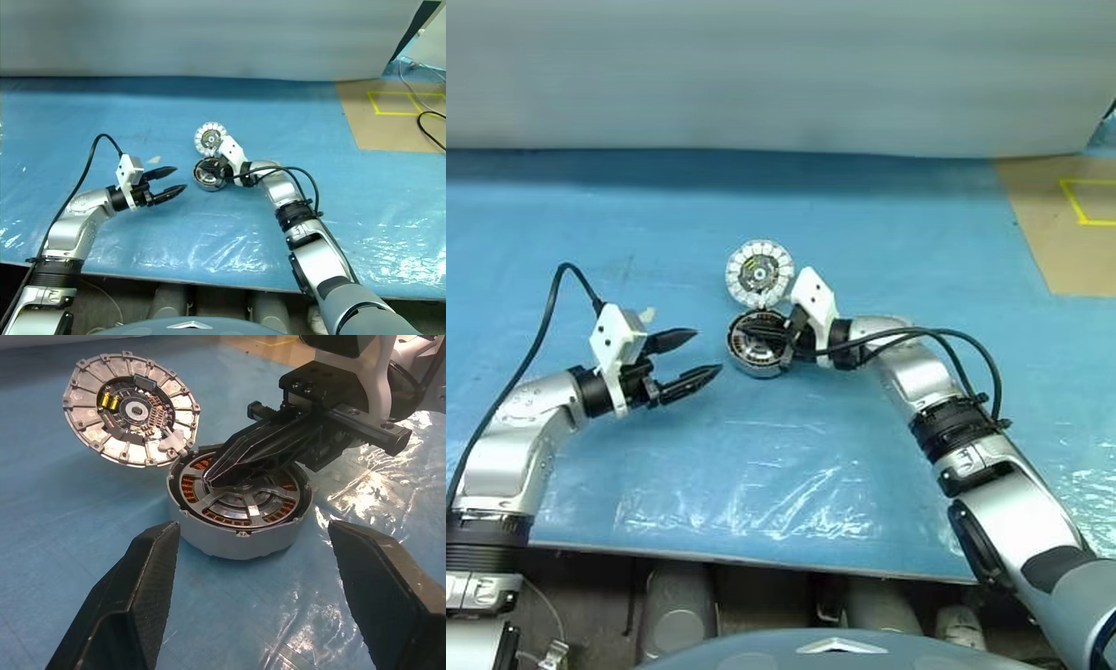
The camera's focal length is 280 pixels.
Prompt: How far is the point at x=118, y=594 from where the picture was taken (cm)? Format: JSON
Response: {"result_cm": 6.3}

Prompt: nearer the camera? the point at x=174, y=390 or the spoked rotor near x=244, y=503
Format: JSON
Response: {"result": "spoked rotor near x=244, y=503"}

Prompt: How far does the point at x=276, y=444 lie from the point of view of this shot (cm)? Format: JSON
Response: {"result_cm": 16.5}

Prompt: So which is further, the point at x=160, y=568 or the point at x=209, y=528? Format: JSON
Response: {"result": "point at x=209, y=528"}

Prompt: Estimate the camera's range to the point at x=230, y=525. Answer in cm. Format: JSON
Response: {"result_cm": 15.6}

Prompt: Please tell me the depth of the point at x=233, y=478 as seen from the camera. Answer in cm. Format: JSON
Response: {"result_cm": 16.4}

Prompt: How far is it from the point at x=160, y=568 over to the spoked rotor near x=244, y=503 (cm)? Format: JSON
Response: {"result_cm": 9.7}

